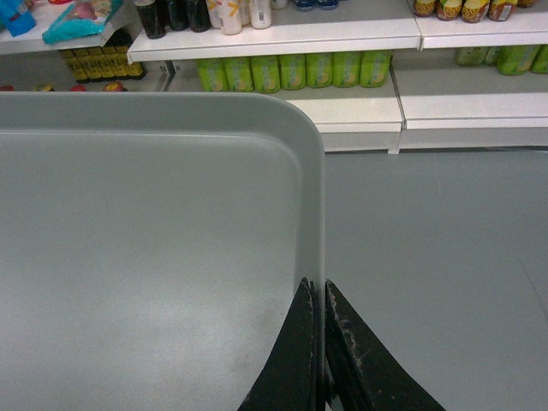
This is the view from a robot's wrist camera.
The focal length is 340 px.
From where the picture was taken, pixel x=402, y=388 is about 6.1 cm away.
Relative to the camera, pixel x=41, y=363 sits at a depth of 10.1 cm.
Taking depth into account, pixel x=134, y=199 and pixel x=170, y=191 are 1.5 cm apart.
